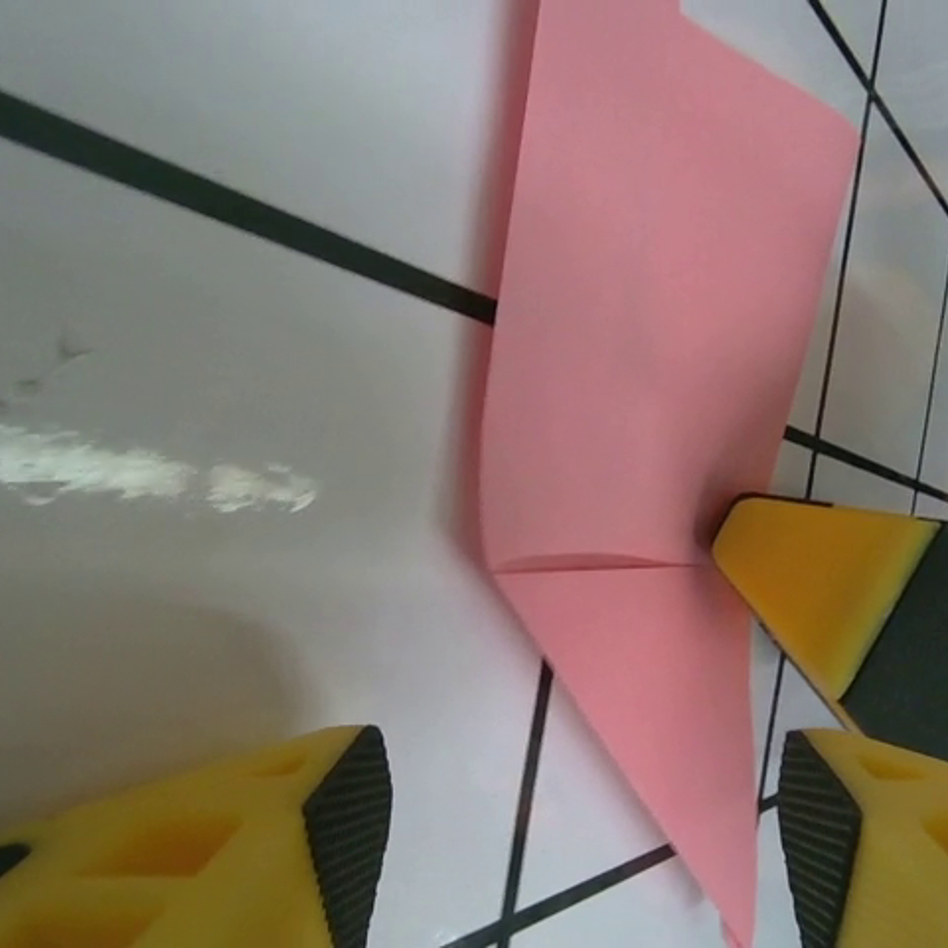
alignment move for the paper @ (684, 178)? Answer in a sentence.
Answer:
Move 1.9 centimetres to the right and 5.8 centimetres up to align with the paper.
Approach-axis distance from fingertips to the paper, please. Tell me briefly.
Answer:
The paper: 8.8 centimetres.
